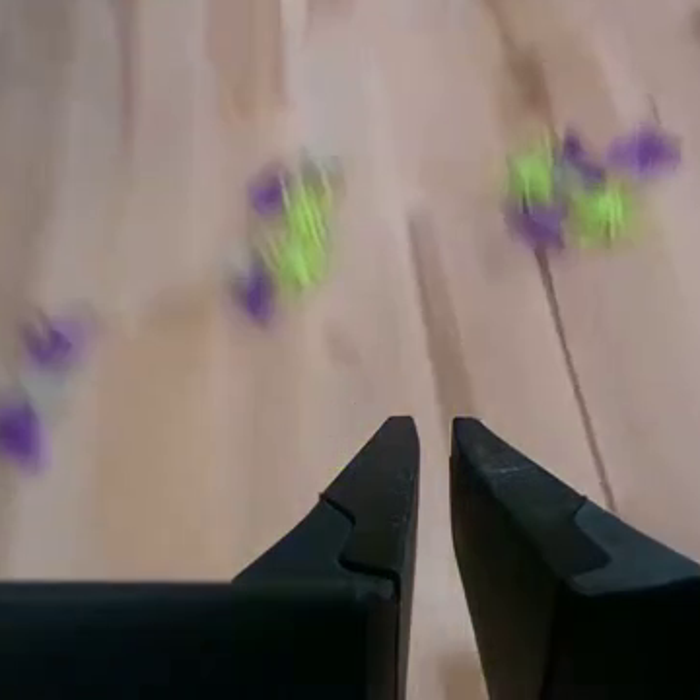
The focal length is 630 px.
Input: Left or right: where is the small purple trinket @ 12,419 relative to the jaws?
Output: Left
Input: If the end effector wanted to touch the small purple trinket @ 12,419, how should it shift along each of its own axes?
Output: 6.5 inches to the left / 2.5 inches down / 5.5 inches forward
